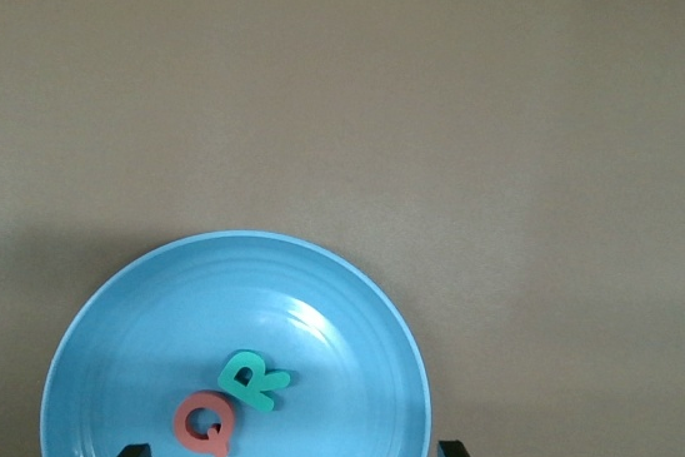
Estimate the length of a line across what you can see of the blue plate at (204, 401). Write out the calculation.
True size ≈ 19.5 cm
Opposite edges: (43, 401), (429, 401)
Size in the image = 429 − 43 = 386 px
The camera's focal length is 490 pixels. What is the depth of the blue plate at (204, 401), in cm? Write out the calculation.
Depth = focal length × true size ÷ size in the image = 490 × 19.5 ÷ 386 = 24.8 cm
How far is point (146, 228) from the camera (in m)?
0.264
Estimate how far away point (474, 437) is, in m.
0.285
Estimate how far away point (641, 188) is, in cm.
29.7
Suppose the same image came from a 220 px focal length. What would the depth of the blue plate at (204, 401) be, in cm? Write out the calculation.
Depth = focal length × true size ÷ size in the image = 220 × 19.5 ÷ 386 = 11.1 cm
